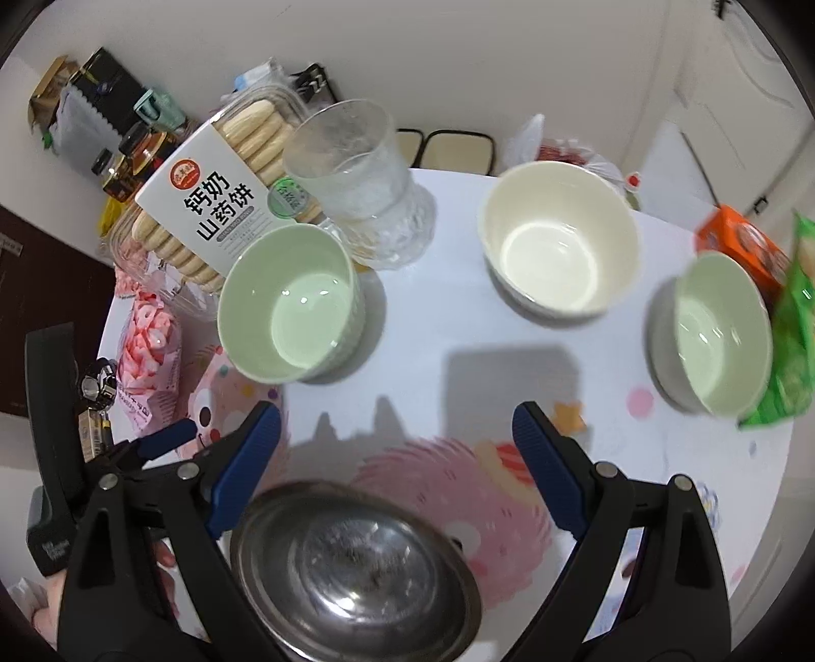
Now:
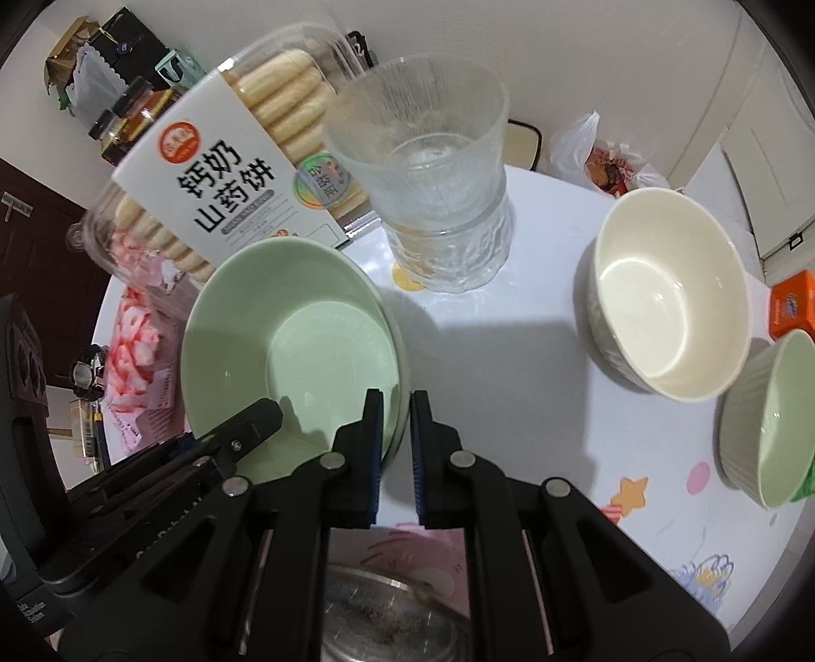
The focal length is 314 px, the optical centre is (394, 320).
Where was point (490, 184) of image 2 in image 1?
[393, 182]
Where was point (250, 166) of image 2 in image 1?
[236, 189]
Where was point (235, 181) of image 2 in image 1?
[225, 201]
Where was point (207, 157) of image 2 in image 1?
[205, 184]
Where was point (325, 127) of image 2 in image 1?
[284, 157]
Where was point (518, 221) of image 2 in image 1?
[440, 210]
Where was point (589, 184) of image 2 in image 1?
hidden
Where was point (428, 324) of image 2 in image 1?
[375, 295]
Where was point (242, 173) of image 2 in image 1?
[230, 195]
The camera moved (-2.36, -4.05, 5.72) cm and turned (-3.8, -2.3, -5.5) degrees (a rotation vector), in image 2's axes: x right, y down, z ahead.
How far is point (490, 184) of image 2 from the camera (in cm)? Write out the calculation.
In image 1: (393, 182)
Lens distortion: too large to triangulate
Depth ≈ 11.6 cm
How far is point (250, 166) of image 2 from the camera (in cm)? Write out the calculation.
In image 1: (236, 189)
Lens distortion: too large to triangulate
Depth ≈ 14.7 cm
